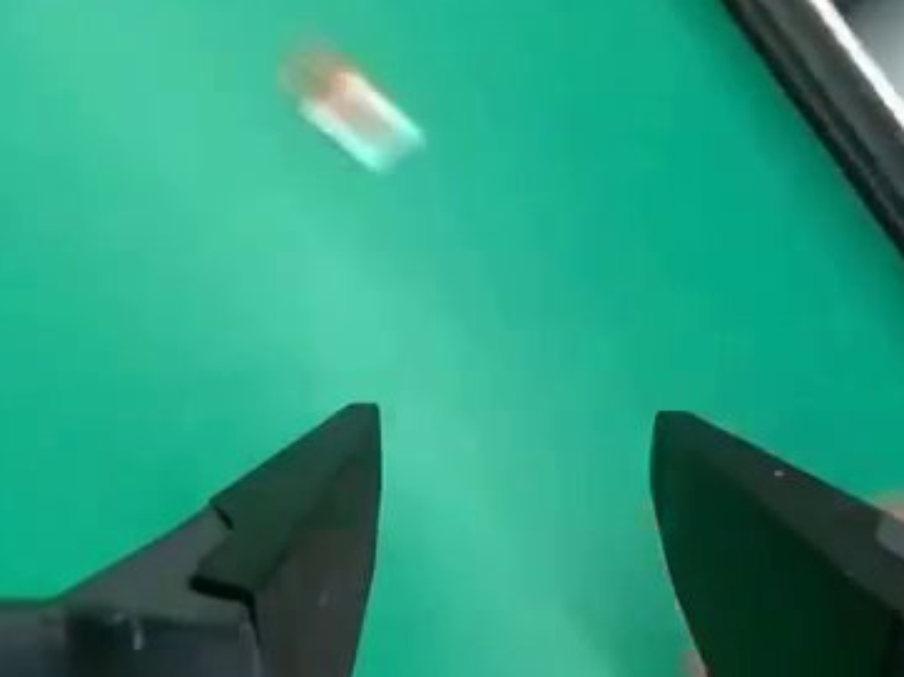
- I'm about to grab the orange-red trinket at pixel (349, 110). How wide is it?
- Probably around 2cm.
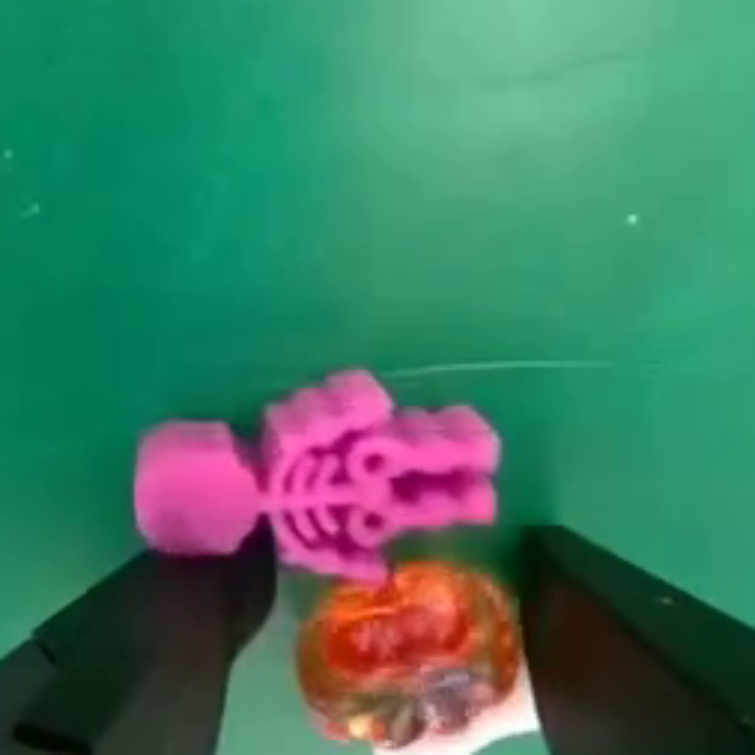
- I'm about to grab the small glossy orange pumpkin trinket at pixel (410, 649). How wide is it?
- Probably around 2cm.
